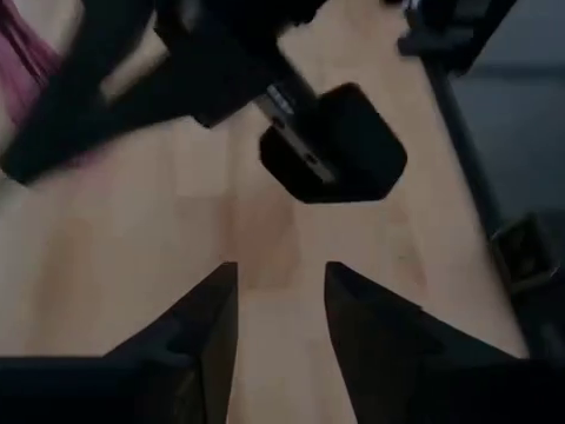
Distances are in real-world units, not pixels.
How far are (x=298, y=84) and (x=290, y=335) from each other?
0.182 metres

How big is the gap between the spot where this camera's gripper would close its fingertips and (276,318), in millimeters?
169

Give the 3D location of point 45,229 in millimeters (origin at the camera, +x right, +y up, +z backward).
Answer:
(-185, -13, -281)

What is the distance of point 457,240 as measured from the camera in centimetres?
31.4

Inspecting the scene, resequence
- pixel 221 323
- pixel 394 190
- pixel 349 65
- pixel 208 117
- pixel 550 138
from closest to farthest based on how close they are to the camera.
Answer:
pixel 221 323, pixel 208 117, pixel 394 190, pixel 349 65, pixel 550 138

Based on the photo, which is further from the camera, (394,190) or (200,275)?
(394,190)

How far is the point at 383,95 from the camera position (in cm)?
38.0

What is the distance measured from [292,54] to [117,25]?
1.010ft

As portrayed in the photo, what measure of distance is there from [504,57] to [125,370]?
2.061 metres

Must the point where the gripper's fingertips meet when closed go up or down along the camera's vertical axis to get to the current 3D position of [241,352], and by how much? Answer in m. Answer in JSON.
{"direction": "down", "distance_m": 0.076}

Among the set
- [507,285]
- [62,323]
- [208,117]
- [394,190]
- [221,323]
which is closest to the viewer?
[221,323]

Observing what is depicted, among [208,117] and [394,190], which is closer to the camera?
[208,117]

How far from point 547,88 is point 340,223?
1777mm

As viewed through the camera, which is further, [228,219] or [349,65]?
[349,65]

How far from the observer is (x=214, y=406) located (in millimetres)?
75

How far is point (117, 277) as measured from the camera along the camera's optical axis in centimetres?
27.1

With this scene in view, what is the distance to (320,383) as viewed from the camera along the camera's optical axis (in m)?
0.253

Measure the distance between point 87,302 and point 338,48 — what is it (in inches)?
13.40

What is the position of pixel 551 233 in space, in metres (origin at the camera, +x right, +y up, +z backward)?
(0.174, -0.014, -0.262)

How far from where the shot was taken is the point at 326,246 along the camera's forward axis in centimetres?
30.0

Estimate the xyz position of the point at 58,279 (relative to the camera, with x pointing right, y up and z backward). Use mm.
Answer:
(-165, -50, -265)

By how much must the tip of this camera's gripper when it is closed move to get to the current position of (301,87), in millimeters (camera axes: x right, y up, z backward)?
(6, 66, -33)

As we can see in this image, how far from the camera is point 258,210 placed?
0.308 meters

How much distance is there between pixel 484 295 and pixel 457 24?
440 millimetres

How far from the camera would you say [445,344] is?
0.209ft

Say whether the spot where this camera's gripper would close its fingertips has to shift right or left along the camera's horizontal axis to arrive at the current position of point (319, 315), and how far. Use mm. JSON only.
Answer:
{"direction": "right", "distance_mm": 25}

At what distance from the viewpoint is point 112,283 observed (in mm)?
268
